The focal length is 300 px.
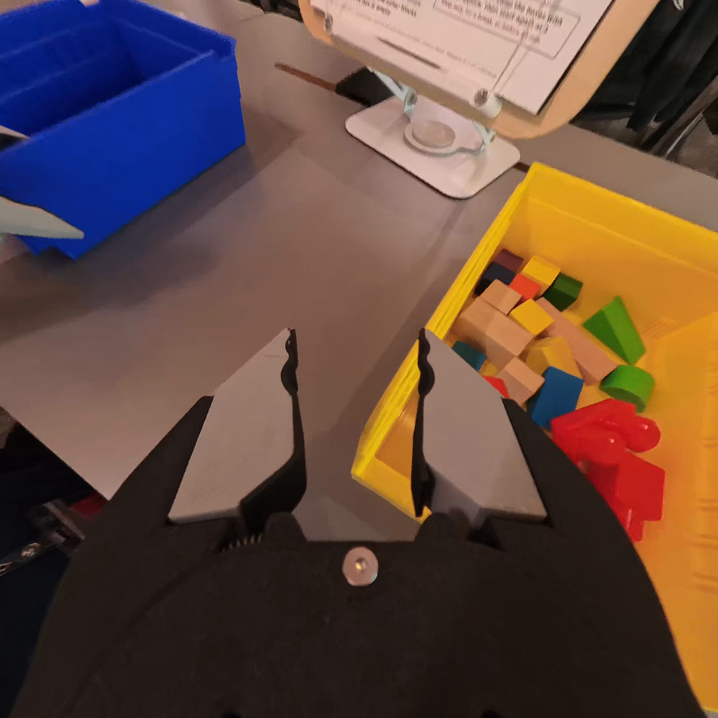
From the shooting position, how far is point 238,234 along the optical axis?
33.9 centimetres

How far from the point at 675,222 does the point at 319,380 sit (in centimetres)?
31.3

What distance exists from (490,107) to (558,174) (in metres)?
0.091

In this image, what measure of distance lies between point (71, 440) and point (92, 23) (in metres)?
0.500

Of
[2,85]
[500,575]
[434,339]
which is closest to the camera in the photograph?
[500,575]

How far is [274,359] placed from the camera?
10.8 cm

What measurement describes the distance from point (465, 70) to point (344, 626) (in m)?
0.398

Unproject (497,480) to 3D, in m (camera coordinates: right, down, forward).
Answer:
(0.031, 0.027, 0.068)

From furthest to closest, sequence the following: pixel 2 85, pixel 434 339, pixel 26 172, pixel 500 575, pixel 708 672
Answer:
1. pixel 2 85
2. pixel 26 172
3. pixel 708 672
4. pixel 434 339
5. pixel 500 575

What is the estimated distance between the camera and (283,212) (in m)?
0.360

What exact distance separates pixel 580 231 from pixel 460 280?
0.524 ft

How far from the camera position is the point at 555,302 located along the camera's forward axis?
309mm

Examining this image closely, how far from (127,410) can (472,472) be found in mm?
277

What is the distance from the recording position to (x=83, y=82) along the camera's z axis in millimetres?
383

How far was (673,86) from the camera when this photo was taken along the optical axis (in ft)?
3.404

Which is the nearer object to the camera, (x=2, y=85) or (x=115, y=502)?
(x=115, y=502)

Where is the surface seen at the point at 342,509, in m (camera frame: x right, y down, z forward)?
(-0.012, 0.112, 0.224)

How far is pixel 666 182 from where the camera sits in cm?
43.8

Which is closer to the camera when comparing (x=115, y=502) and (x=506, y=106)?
(x=115, y=502)

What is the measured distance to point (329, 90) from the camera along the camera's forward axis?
498 millimetres

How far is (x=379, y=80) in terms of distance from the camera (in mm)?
517

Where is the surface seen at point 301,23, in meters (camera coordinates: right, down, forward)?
(-0.112, -0.659, 0.594)

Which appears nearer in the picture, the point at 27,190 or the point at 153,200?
the point at 27,190
